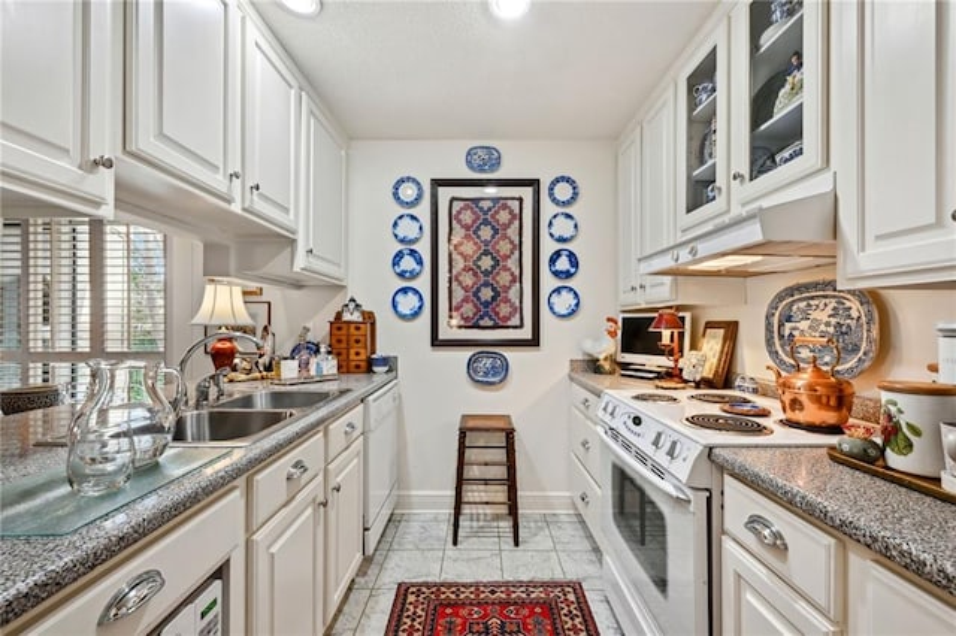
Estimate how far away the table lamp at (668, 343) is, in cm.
219.3
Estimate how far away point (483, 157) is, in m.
2.812
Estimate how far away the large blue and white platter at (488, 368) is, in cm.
279.3
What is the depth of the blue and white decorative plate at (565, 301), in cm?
280.5
